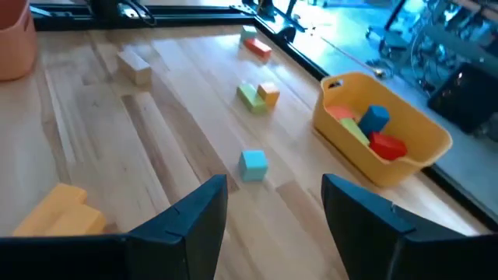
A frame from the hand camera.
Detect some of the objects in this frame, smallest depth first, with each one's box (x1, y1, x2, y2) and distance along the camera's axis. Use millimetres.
1. natural wooden block: [45, 205, 106, 236]; 232 mm
2. natural wooden block: [12, 184, 87, 236]; 254 mm
3. light blue cube: [239, 150, 268, 182]; 327 mm
4. pink plastic bin: [0, 0, 37, 81]; 352 mm
5. natural wooden block: [117, 51, 152, 86]; 404 mm
6. yellow plastic bin: [314, 72, 452, 187]; 418 mm
7. red block: [369, 132, 407, 160]; 419 mm
8. dark blue block: [358, 105, 390, 137]; 423 mm
9. green block: [339, 118, 370, 145]; 438 mm
10. natural wooden block: [258, 82, 280, 107]; 447 mm
11. green block: [237, 83, 267, 114]; 456 mm
12. red block: [325, 106, 356, 121]; 464 mm
13. orange block: [244, 38, 272, 61]; 589 mm
14. light blue cube: [240, 26, 257, 41]; 605 mm

